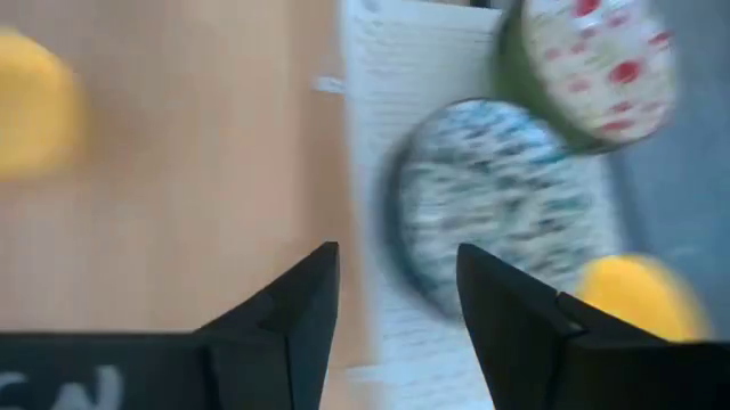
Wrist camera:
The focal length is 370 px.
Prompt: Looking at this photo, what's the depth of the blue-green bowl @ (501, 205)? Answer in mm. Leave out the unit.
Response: 294

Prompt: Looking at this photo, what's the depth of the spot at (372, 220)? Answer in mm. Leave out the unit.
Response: 275

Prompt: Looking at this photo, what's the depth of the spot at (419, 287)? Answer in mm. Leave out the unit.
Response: 264

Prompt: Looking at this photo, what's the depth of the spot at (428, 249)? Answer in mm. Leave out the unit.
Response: 279

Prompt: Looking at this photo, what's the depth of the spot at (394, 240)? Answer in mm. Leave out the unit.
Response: 270

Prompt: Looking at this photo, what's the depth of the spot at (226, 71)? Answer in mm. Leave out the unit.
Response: 407

